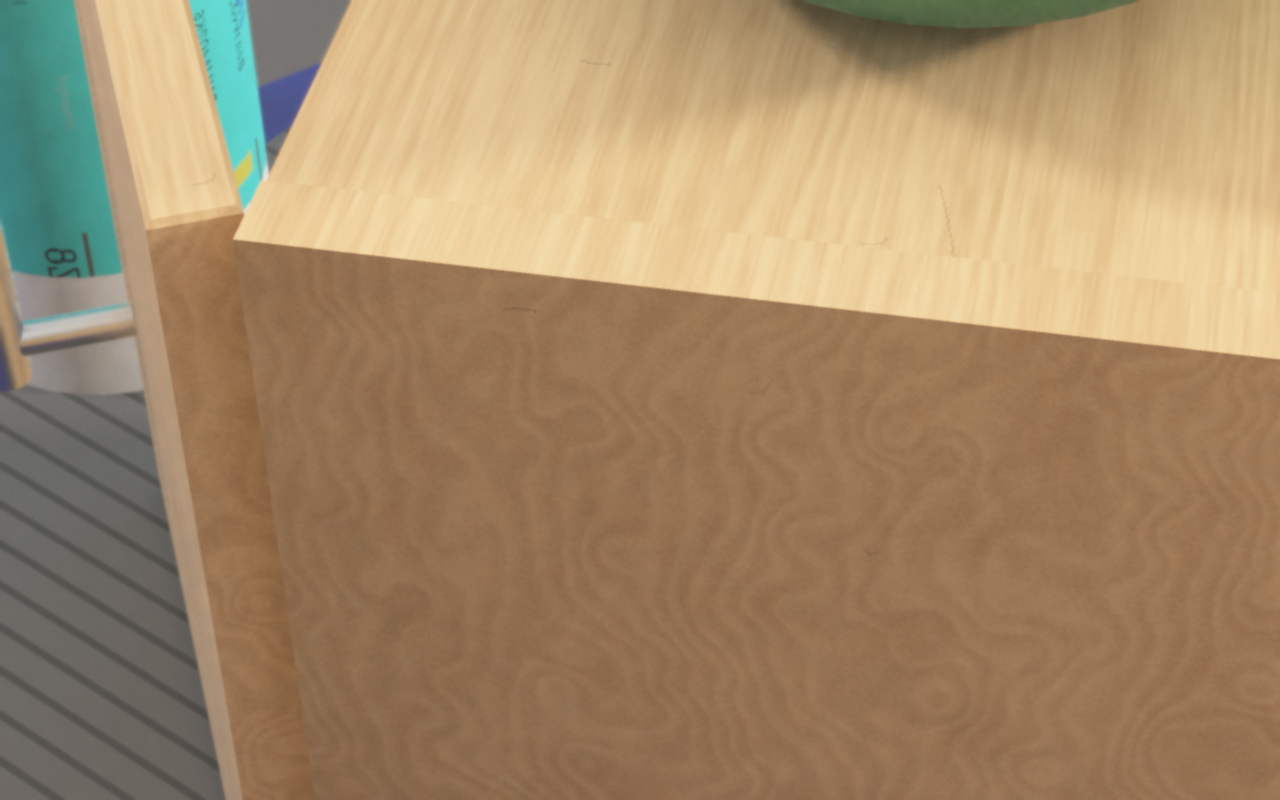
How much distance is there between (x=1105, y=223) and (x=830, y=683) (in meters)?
0.085

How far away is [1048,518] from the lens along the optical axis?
0.436 meters

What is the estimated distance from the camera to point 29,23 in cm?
73.0

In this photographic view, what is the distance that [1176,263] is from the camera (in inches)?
16.68

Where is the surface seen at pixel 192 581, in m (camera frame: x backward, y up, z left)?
(-0.596, -0.035, 0.086)

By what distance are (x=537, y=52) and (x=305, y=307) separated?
0.057 m

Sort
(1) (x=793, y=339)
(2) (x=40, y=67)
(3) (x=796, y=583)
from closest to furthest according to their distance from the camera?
(1) (x=793, y=339) → (3) (x=796, y=583) → (2) (x=40, y=67)

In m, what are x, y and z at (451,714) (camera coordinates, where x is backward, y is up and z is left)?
(-0.491, -0.050, 0.030)

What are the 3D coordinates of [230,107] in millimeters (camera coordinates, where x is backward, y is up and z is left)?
(-779, 74, 103)

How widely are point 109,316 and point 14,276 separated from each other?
0.092m

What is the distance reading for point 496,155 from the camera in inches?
17.53

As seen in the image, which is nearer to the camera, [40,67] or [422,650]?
[422,650]

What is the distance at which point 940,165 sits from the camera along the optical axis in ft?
1.447

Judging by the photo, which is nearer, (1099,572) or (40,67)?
(1099,572)

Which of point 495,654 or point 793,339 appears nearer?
point 793,339

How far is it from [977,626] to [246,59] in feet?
1.255

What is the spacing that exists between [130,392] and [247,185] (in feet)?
0.207

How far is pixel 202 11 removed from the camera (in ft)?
2.472

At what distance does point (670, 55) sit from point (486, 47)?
28 millimetres

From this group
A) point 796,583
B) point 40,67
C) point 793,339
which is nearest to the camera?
point 793,339

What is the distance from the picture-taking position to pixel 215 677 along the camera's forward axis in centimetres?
55.1

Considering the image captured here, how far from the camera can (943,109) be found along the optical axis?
451mm

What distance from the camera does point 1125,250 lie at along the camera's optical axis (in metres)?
0.426
